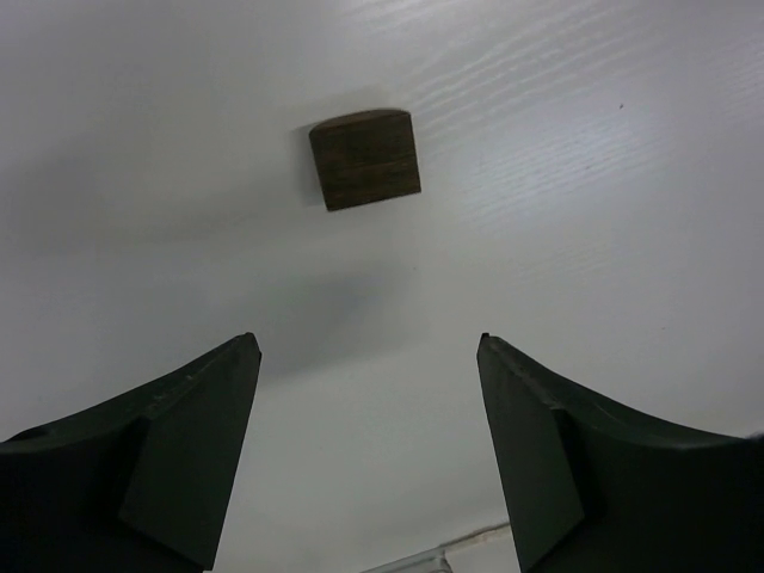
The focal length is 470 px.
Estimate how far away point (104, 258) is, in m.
0.183
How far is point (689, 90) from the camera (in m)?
0.184
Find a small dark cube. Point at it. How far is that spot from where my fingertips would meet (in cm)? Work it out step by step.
Where the fingertips would meet: pixel (365, 345), depth ≈ 14.9 cm
Small dark cube: pixel (364, 152), depth ≈ 16.2 cm
Ahead = object depth − fingertip depth = 16.2 − 14.9 = 1.3 cm
Right of the fingertips ≈ -0.1 cm
Down from the fingertips ≈ -6.5 cm
Distance = √(ahead² + right² + down²) = √(1.3² + (-0.1)² + (-6.5)²) = 6.6 cm
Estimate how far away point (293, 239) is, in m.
0.191
